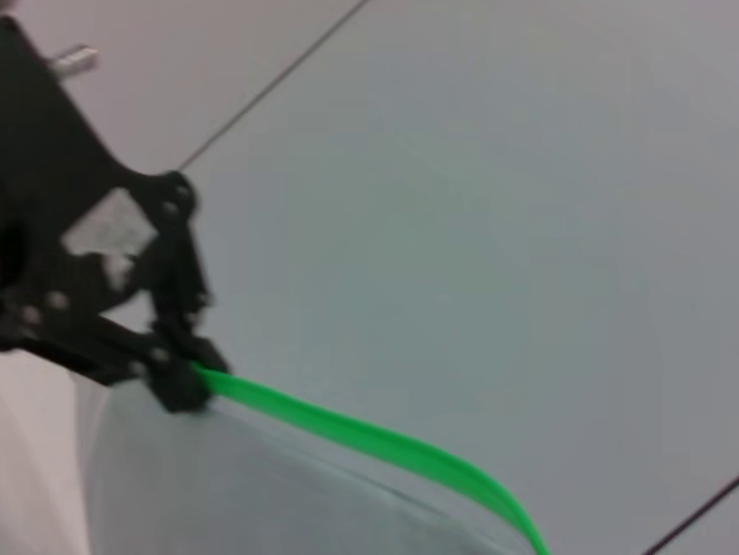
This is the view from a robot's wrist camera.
The distance from the camera to the spot at (380, 78) comes out to 56.2 cm.
Measured from the camera, the spot at (398, 288) is 51.6 cm away.
Of the two, the spot at (671, 394) and the spot at (211, 14), the one nearest the camera is the spot at (671, 394).
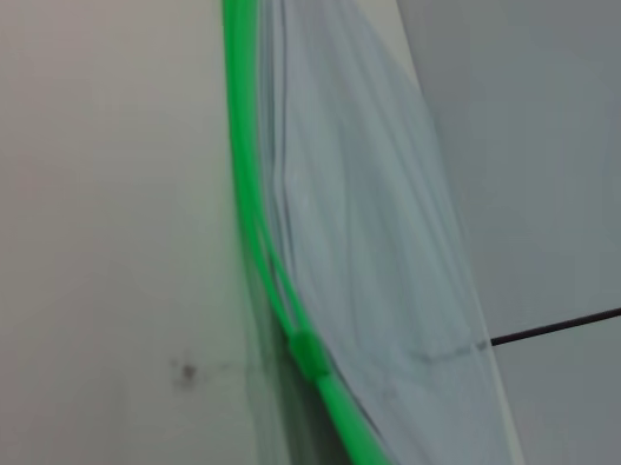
The distance from the camera to the spot at (24, 186) comes out to 14.0 cm.
Measured from the camera, the spot at (199, 399) is 16.5 cm away.
Of the two, the spot at (255, 442) and the spot at (484, 75), the one nearest the camera is the spot at (255, 442).
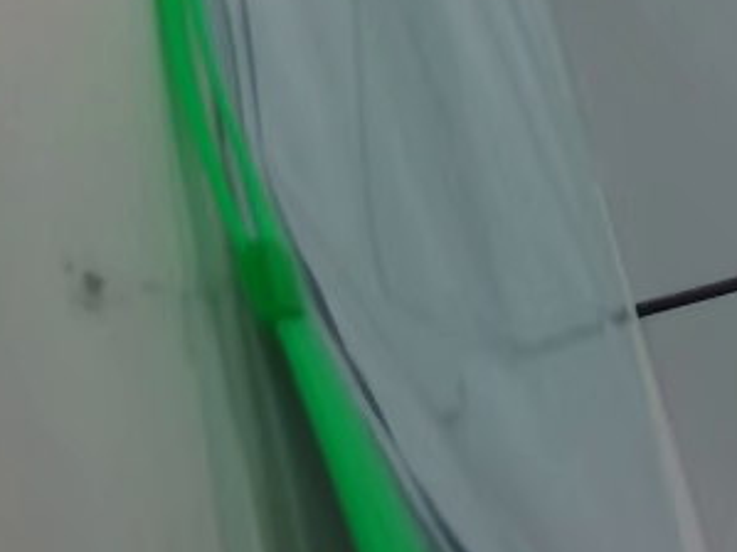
The distance from the camera to the spot at (195, 338) comes out to 21.6 cm.
Measured from the camera, the spot at (292, 144) is 26.4 cm away.
Of the two, the spot at (60, 87) and the spot at (674, 351), the one nearest the camera is the spot at (60, 87).
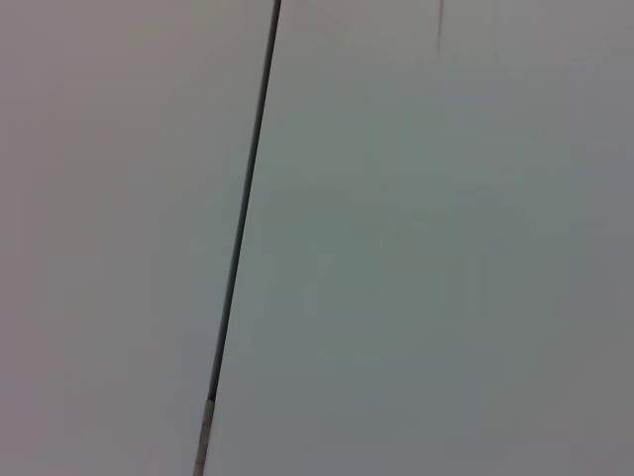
The distance from the camera to the spot at (226, 172) comes out to 34.6 cm.
Measured from the camera, the spot at (142, 127) is 35.0 cm away.
